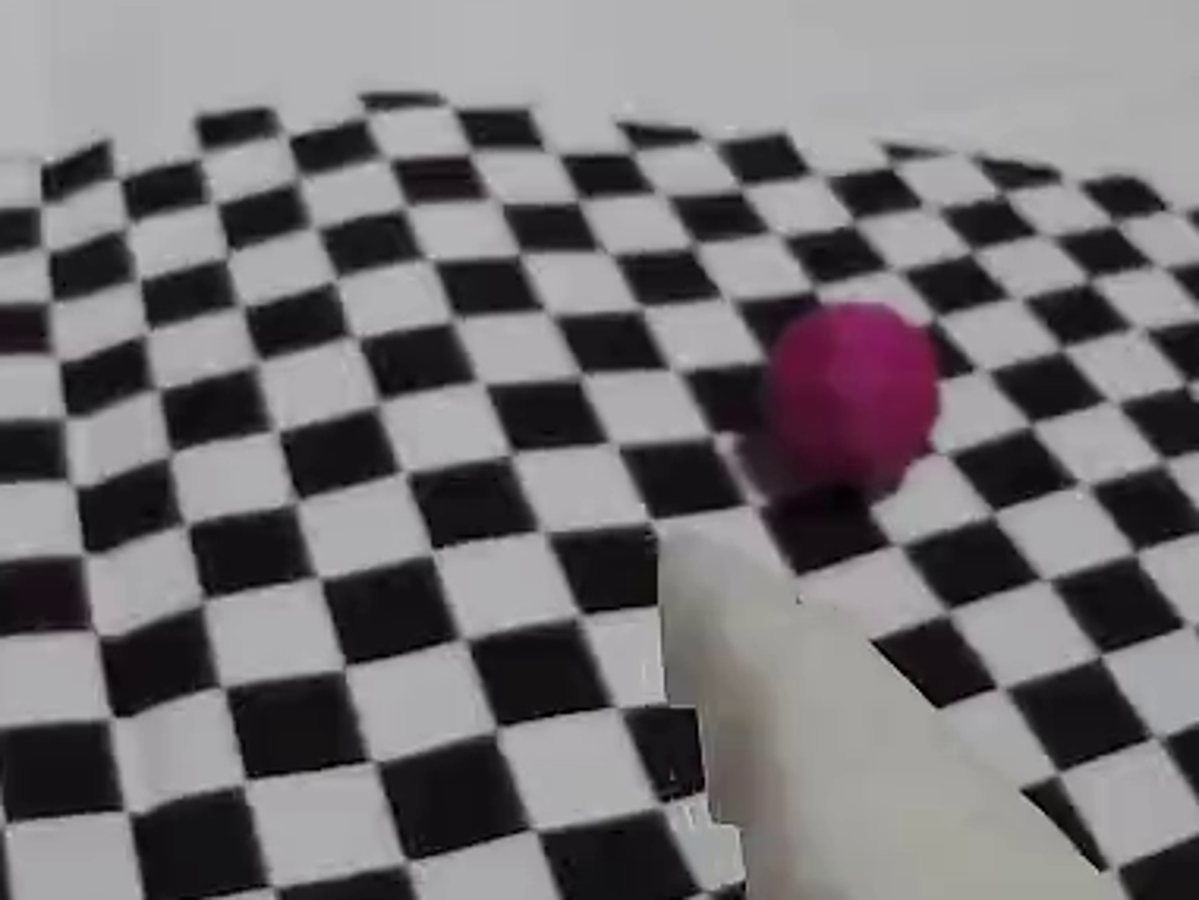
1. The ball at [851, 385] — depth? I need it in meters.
About 0.297 meters
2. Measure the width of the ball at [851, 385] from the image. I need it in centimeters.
About 3.1 centimeters
